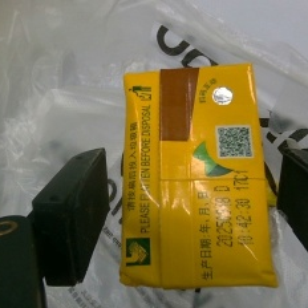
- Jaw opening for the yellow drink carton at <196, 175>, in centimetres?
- About 4.0cm.
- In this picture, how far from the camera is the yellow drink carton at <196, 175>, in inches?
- About 3.0in.
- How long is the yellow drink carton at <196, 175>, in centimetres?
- About 6.2cm.
